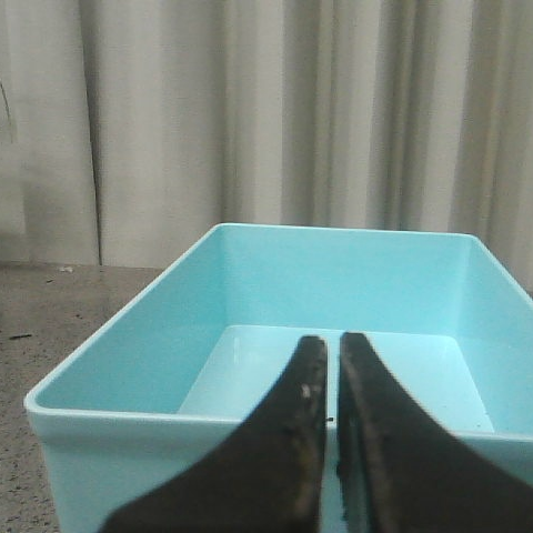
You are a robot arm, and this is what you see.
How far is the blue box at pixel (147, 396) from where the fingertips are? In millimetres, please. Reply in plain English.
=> 244 mm from the fingertips.
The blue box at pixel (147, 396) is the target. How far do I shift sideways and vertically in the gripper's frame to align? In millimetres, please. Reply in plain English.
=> You'd move 107 mm to the left and 127 mm down.
